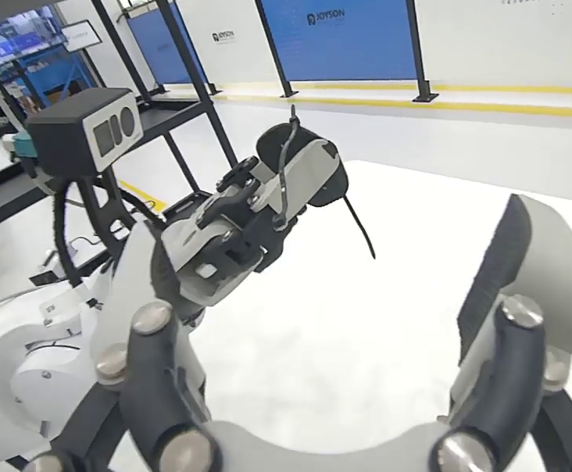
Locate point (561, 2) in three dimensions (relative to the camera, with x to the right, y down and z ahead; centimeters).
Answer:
(141.2, -118.4, 163.5)

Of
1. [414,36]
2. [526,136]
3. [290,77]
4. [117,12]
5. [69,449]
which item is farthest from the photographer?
[117,12]

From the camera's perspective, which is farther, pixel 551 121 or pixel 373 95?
pixel 373 95

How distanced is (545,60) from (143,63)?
13.231 feet

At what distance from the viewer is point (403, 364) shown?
385 mm

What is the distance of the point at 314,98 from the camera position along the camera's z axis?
336.8 cm

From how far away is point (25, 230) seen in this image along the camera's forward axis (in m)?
2.74

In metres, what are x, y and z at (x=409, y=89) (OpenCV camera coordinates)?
(0.913, -1.070, 2.711)

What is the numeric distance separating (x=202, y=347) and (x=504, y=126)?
6.509 ft

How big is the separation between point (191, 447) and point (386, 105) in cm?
287.6

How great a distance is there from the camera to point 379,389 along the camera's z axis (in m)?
0.38

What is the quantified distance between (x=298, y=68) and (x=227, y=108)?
3.049ft

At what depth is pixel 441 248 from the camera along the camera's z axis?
0.48 m

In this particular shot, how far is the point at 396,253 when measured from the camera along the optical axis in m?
0.51

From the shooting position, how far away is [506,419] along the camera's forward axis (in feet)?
0.22

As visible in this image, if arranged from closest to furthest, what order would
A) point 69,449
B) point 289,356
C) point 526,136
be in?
point 69,449 < point 289,356 < point 526,136

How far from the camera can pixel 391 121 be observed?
2.44 m

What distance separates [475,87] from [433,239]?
2.25m

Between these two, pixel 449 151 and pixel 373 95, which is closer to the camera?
pixel 449 151

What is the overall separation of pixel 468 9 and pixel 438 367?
7.826 feet

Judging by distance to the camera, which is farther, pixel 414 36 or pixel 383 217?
pixel 414 36

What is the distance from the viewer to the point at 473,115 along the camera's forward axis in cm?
209.7

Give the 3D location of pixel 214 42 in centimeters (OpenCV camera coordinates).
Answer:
(-80.8, -204.7, 406.4)
